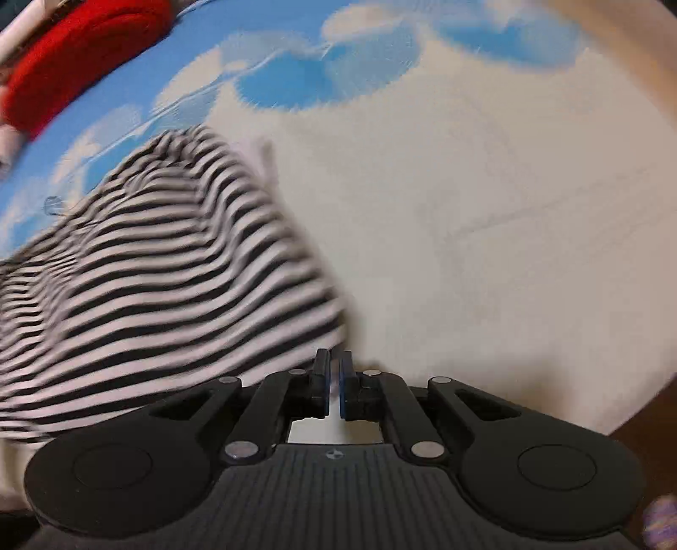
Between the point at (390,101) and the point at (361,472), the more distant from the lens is the point at (390,101).
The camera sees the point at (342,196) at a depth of 25.7 cm.
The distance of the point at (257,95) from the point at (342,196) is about 21.8 cm.
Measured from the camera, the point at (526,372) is 17.9 cm away.
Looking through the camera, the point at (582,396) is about 16.2 cm away.
